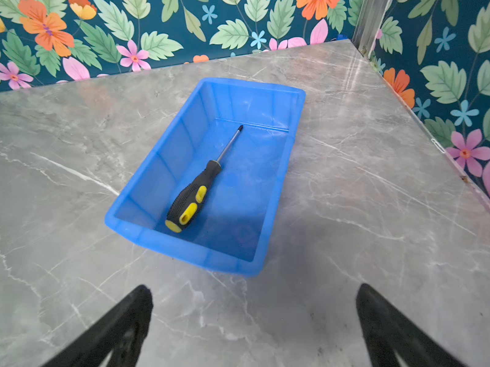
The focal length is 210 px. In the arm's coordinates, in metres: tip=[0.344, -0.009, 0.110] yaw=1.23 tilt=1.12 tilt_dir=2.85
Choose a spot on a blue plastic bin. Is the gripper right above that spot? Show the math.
Blue plastic bin: pixel (192, 251)
Where the gripper would land: (257, 316)
Offset right in the image ≈ -0.043 m
Offset up in the image ≈ 0.034 m
Image right, in the arm's axes = (cos(yaw), sin(yaw)) = (cos(1.23), sin(1.23)) = (0.334, 0.942)
Image up, in the arm's axes = (-sin(yaw), cos(yaw)) = (-0.942, 0.334)
Move = offset right × image right + offset up × image up = -0.043 × (0.334, 0.942) + 0.034 × (-0.942, 0.334) = (-0.046, -0.029) m
New position = tip + move = (0.344, -0.009) + (-0.046, -0.029) = (0.298, -0.038) m
Length of the move = √((-0.046)² + (-0.029)²) = 0.054 m
Lined up (within 0.02 m)? 0.054 ≥ 0.02, so no
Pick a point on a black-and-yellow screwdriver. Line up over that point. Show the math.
Black-and-yellow screwdriver: pixel (195, 194)
Where the gripper would land: (257, 316)
Offset right in the image ≈ -0.059 m
Offset up in the image ≈ 0.101 m
Image right, in the arm's axes = (cos(yaw), sin(yaw)) = (cos(1.23), sin(1.23)) = (0.334, 0.942)
Image up, in the arm's axes = (-sin(yaw), cos(yaw)) = (-0.942, 0.334)
Move = offset right × image right + offset up × image up = -0.059 × (0.334, 0.942) + 0.101 × (-0.942, 0.334) = (-0.115, -0.022) m
New position = tip + move = (0.344, -0.009) + (-0.115, -0.022) = (0.229, -0.031) m
Length of the move = √((-0.115)² + (-0.022)²) = 0.117 m
Lined up before the move (within 0.02 m)? 0.117 ≥ 0.02, so no
